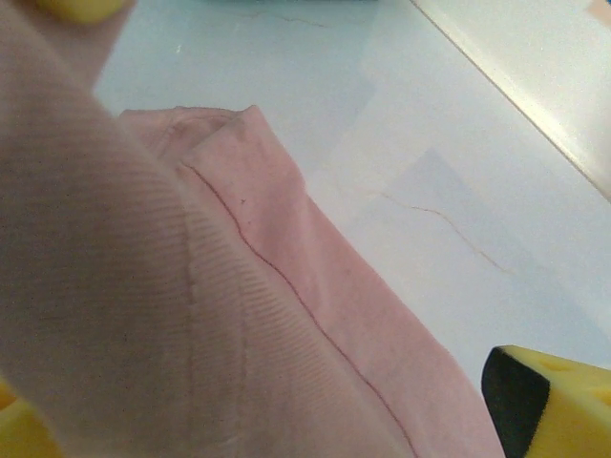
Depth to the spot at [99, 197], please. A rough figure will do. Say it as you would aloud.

seven centimetres

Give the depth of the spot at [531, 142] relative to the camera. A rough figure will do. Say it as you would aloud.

forty-four centimetres

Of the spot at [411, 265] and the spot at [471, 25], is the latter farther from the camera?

yes

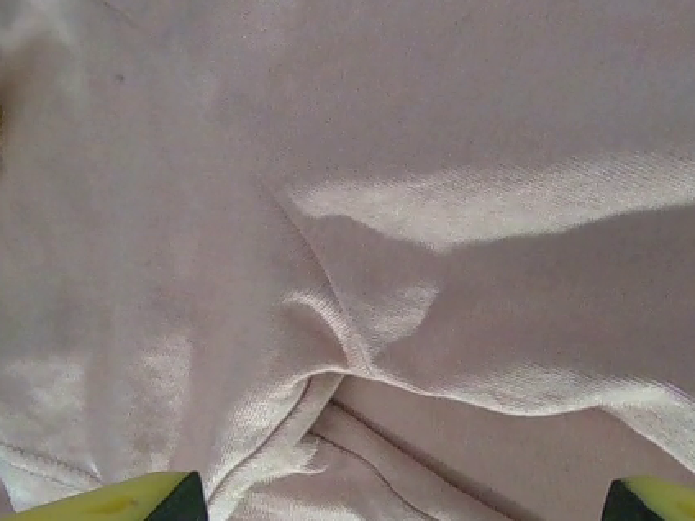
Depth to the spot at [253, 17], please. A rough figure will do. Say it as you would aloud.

seventeen centimetres

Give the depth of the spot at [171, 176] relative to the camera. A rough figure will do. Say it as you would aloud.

nineteen centimetres

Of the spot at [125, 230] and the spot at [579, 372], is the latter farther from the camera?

no

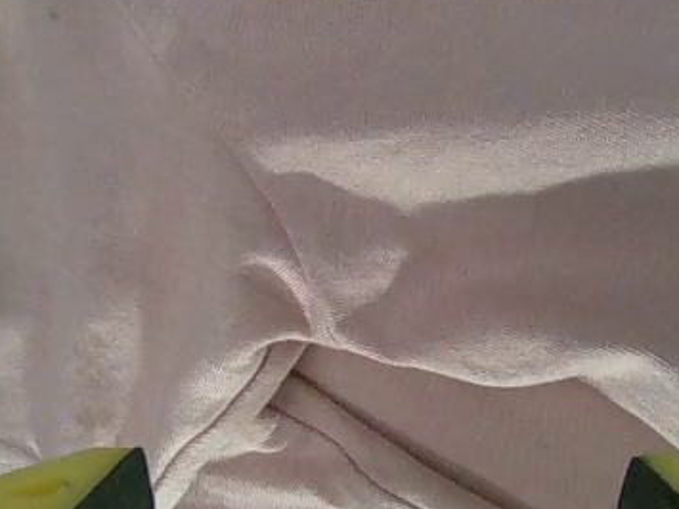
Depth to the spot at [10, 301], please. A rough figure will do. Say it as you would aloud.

twenty-two centimetres

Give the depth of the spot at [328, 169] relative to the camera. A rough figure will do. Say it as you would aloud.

seventeen centimetres

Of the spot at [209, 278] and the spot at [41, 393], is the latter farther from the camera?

yes

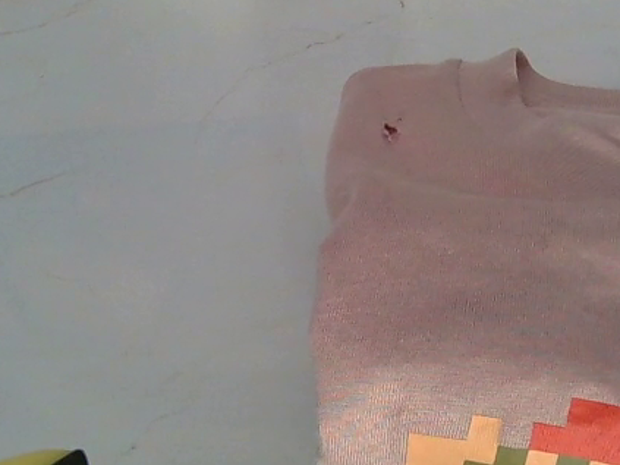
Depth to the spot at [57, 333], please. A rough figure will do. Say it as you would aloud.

twenty-one centimetres

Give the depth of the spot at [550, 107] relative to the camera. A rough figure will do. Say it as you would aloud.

twenty centimetres

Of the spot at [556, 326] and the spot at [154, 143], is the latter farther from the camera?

yes

